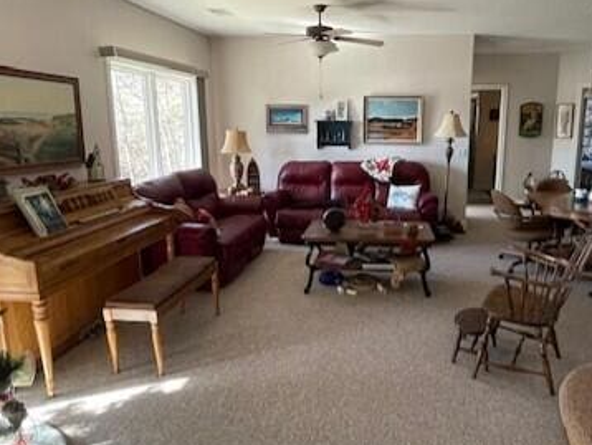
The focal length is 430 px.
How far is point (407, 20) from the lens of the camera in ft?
15.0

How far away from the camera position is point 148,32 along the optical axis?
15.3 ft

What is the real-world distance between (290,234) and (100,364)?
2703 mm

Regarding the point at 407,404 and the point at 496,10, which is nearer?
the point at 407,404

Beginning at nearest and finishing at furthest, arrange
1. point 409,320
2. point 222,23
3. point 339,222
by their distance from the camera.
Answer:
point 409,320 < point 339,222 < point 222,23

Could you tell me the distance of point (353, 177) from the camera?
5596mm

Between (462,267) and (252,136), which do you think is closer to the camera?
(462,267)

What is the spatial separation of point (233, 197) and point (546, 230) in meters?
3.44

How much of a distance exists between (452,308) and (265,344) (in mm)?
1499

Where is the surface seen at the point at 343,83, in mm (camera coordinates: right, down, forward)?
(674, -1879, 5733)

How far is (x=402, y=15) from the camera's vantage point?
4.37 m

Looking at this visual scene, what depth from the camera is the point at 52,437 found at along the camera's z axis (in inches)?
90.3

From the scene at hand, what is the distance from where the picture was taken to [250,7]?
4.30 meters

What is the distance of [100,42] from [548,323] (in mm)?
4126

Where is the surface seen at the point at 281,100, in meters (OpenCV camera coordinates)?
(-0.14, -1.69, 5.99)

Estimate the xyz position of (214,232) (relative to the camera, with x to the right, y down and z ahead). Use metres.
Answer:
(-0.67, 0.08, 3.93)

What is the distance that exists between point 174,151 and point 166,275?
2.82m

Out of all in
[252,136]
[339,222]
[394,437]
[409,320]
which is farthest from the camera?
[252,136]

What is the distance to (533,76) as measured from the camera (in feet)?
21.6

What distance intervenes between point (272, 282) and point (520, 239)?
8.20ft

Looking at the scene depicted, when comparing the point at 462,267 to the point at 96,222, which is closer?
the point at 96,222

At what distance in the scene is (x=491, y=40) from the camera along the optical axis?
553 cm

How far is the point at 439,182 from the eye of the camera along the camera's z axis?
570 cm
